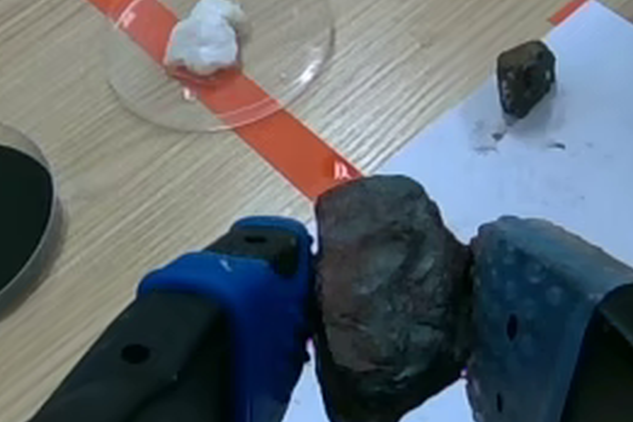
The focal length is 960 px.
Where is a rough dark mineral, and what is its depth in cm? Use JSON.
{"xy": [396, 282], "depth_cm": 13.5}
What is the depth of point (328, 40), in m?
0.373
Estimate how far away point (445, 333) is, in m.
0.137
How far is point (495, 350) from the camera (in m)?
0.133
